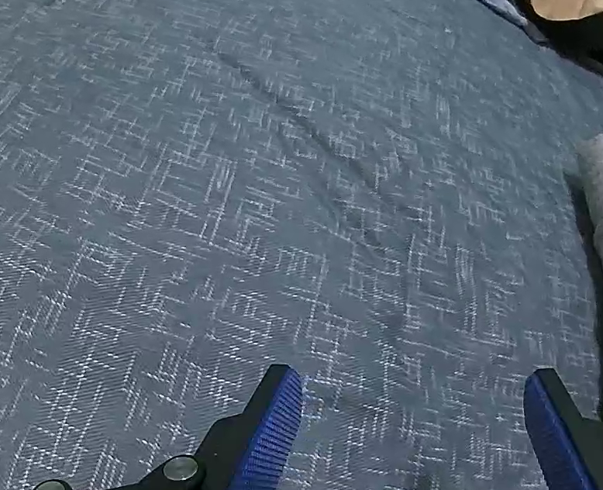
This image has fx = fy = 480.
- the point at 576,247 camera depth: 29cm.
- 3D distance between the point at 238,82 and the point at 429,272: 16cm.
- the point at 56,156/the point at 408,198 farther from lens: The point at 408,198.
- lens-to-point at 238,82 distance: 29cm.
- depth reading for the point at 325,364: 20cm.
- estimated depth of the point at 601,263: 29cm.
